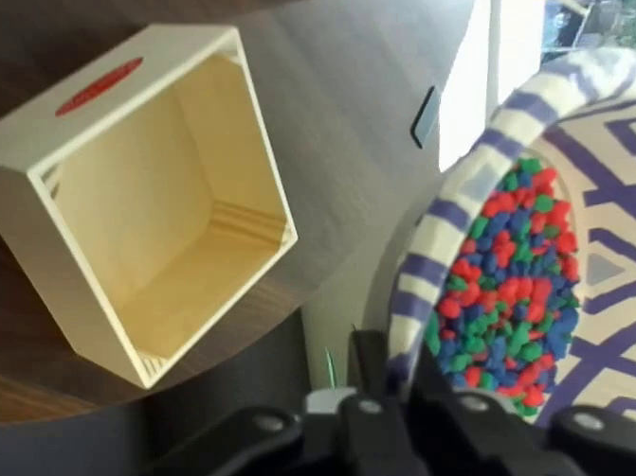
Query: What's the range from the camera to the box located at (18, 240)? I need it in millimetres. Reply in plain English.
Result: I'd say 314mm.
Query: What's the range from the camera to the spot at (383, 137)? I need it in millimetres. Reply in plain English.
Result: I'd say 571mm.
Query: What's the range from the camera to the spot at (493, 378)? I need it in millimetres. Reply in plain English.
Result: I'd say 212mm.
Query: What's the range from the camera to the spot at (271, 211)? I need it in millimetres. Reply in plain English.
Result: I'd say 397mm.
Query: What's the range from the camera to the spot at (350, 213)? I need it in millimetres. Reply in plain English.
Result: I'd say 555mm.
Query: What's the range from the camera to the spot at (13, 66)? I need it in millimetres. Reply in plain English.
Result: I'd say 317mm.
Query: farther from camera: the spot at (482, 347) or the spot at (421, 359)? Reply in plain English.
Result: The spot at (482, 347) is farther.
